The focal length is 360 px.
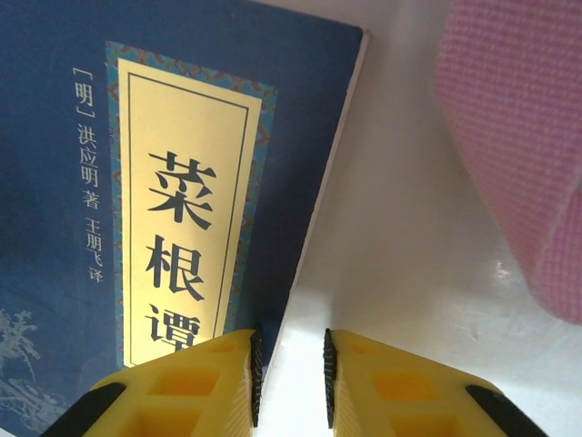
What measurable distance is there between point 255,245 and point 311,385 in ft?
0.169

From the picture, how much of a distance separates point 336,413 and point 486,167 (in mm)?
64

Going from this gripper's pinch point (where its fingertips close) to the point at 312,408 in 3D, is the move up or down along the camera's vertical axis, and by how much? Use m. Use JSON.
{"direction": "down", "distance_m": 0.025}

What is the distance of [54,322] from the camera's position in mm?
116

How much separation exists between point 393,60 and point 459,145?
0.019m

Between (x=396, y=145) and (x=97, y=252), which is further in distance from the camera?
(x=97, y=252)

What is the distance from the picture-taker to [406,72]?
6.3 centimetres

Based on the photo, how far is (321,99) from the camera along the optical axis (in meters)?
0.065

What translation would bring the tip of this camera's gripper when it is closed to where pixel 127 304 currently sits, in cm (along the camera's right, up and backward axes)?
(-4.8, 0.9, -0.9)

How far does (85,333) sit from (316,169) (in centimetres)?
9.6

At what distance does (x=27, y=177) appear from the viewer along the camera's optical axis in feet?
0.292

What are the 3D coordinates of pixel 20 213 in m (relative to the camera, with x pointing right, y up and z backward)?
(-0.073, 0.001, -0.096)

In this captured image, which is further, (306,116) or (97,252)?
(97,252)

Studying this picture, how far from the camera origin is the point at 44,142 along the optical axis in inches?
3.25

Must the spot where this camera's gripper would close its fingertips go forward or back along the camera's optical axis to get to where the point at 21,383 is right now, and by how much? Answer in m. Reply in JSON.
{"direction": "forward", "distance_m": 0.046}

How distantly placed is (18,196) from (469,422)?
11.2cm

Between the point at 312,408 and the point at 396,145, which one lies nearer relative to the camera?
the point at 396,145

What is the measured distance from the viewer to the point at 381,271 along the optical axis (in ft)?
0.270

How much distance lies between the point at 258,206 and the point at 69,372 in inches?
4.19

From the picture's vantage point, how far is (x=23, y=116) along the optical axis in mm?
81

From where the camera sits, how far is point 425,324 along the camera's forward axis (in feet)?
0.280

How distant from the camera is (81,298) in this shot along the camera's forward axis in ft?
0.350

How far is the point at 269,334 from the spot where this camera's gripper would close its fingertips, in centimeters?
0.7

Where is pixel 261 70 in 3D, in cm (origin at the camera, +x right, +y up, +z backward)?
(-0.5, 2.7, -6.4)

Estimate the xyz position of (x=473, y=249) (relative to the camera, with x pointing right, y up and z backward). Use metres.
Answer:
(0.038, -0.007, -0.074)
